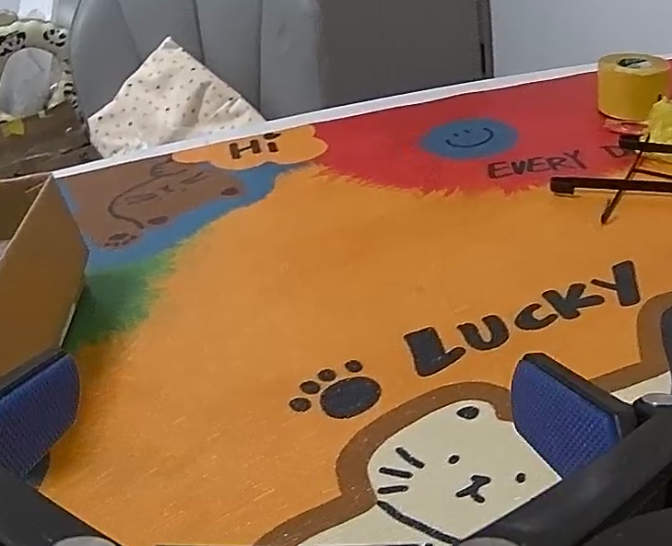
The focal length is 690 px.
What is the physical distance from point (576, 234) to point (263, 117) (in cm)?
79.0

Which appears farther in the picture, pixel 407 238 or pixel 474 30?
pixel 474 30

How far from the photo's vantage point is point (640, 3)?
47.13 inches

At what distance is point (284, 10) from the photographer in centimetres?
110.6

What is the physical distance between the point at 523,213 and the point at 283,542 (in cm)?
32.1

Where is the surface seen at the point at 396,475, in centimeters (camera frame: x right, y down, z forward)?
(3.2, 10.6, 34.7)

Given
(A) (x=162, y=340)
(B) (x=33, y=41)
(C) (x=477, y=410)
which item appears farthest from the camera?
(B) (x=33, y=41)

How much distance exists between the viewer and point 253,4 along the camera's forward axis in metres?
1.139

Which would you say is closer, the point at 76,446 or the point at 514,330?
the point at 76,446

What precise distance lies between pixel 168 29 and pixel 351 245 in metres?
0.828

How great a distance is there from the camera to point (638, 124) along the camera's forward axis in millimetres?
619

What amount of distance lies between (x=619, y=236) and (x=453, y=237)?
12.7 centimetres

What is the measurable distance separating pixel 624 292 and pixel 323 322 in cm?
20.3

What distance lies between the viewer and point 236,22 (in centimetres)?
116.1

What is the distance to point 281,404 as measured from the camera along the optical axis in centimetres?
39.9

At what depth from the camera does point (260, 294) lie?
1.607ft

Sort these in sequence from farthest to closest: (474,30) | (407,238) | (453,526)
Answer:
(474,30)
(407,238)
(453,526)

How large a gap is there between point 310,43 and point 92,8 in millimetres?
401

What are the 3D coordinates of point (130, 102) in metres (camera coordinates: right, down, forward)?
(-0.357, -0.293, 1.135)

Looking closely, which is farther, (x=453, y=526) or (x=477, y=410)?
(x=477, y=410)

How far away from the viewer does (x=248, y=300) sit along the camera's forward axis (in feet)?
1.595

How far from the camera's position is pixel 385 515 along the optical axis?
1.077 ft

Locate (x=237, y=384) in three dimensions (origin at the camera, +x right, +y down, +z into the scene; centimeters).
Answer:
(-5.9, 6.9, 41.6)
